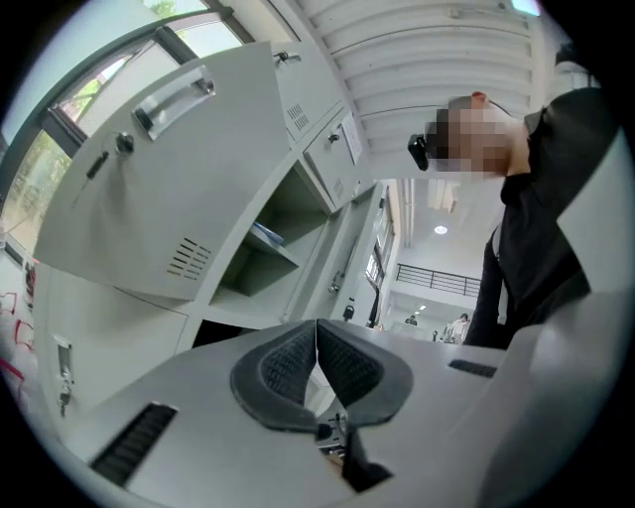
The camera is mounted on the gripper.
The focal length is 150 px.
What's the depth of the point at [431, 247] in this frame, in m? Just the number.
5.279

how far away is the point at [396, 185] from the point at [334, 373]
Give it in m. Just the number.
4.879

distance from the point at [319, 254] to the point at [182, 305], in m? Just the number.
0.403

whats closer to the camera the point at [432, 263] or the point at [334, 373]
point at [334, 373]

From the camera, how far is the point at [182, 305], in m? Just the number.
0.214

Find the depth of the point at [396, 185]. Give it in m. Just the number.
3.863

